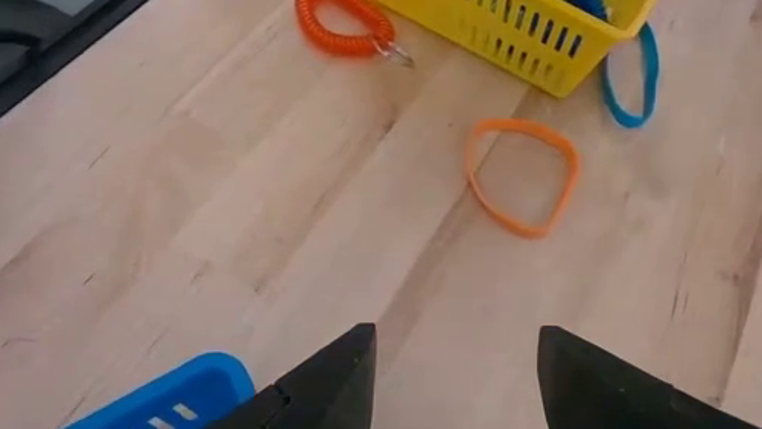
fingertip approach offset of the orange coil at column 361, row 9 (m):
0.198
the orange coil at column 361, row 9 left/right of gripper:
left
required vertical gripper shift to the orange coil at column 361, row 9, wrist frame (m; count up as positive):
0.088
